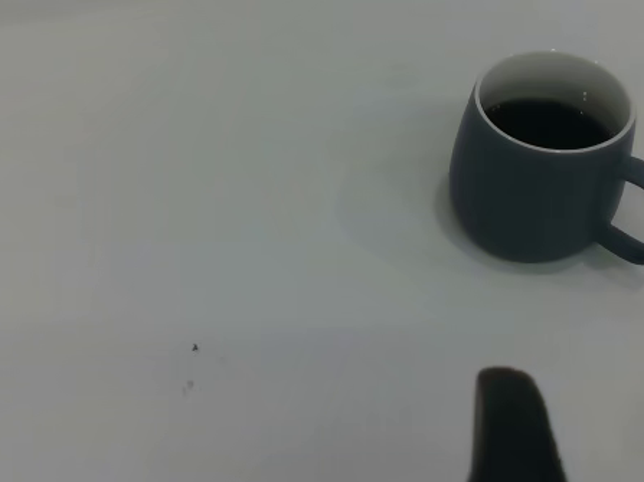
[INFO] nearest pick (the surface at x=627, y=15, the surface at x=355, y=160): The surface at x=355, y=160.
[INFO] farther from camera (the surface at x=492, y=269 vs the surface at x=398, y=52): The surface at x=398, y=52.
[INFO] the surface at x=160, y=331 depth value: 18.3in.
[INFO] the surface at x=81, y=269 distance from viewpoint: 19.5in.
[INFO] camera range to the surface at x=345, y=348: 17.8in.
